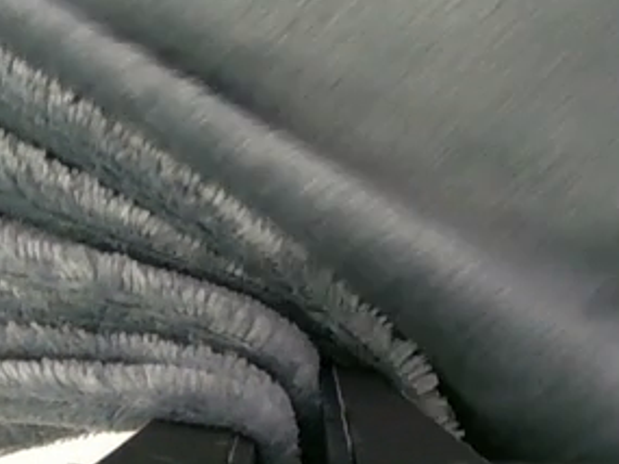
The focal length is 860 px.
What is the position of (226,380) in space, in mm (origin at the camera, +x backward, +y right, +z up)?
(-107, -10, -19)

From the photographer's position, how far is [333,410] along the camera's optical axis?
0.330ft

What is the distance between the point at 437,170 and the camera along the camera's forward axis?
5.01 inches

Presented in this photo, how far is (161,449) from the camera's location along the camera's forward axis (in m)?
0.086

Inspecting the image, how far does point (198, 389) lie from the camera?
0.103 metres

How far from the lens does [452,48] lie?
12.7cm

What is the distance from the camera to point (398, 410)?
3.90 inches

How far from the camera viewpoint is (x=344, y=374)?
111mm

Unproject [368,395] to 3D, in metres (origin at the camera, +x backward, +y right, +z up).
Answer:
(-0.104, 0.007, -0.020)

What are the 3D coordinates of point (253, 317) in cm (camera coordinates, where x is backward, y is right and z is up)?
(-11.3, -0.8, -1.1)

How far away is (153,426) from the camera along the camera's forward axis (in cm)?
9.5

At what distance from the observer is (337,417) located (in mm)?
98
